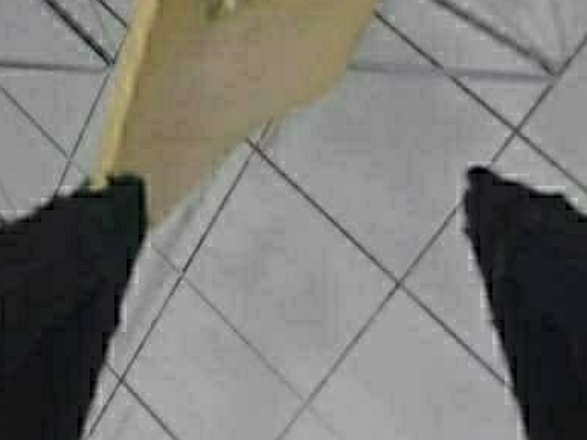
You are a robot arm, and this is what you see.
> Q: distance between the spot at (x=55, y=14) and the spot at (x=339, y=236) (feet)? Number only.
1.8
> How far does the camera sit from the spot at (x=381, y=220) (feet)? Number only.
4.4
> I want to know how far the spot at (x=381, y=220) is from the spot at (x=340, y=239). Report lengths in feet. Number only.
0.3
> If you measured straight from the spot at (x=381, y=197) to the spot at (x=494, y=146) with a ruler, what would you get (feet)? Number only.
0.6
